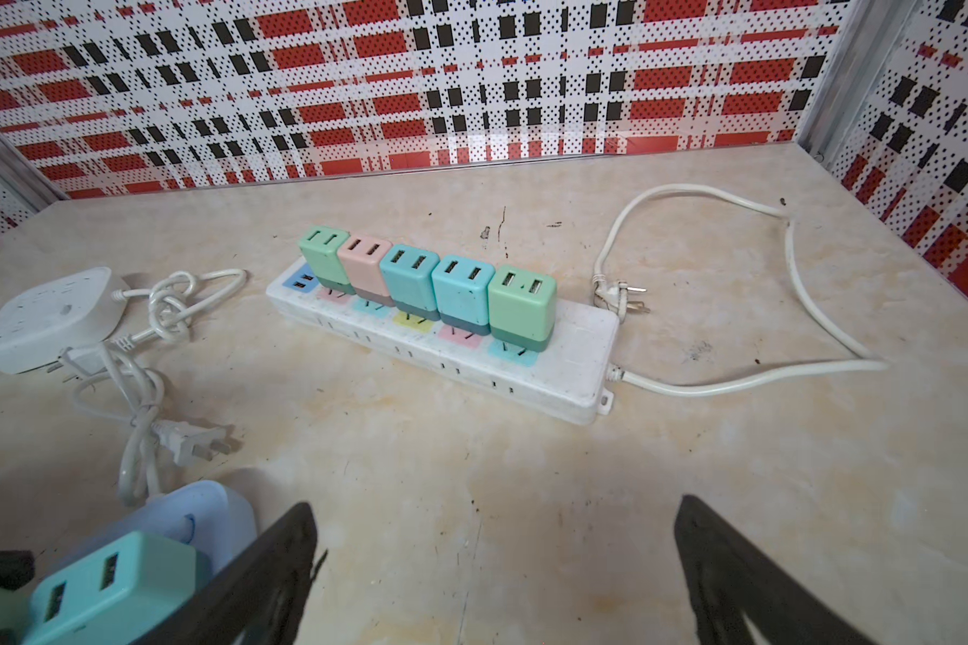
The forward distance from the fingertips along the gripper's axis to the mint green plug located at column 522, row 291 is 14.4cm.
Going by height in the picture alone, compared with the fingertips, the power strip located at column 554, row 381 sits higher.
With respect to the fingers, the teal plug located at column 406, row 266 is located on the left.
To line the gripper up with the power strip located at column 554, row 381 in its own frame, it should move 4.1cm to the right and 5.0cm down.
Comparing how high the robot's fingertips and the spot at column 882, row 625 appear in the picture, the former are higher.
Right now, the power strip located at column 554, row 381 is 14.5cm from the gripper tips.
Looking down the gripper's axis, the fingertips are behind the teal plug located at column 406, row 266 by 17.9cm.
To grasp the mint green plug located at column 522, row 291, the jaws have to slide right.
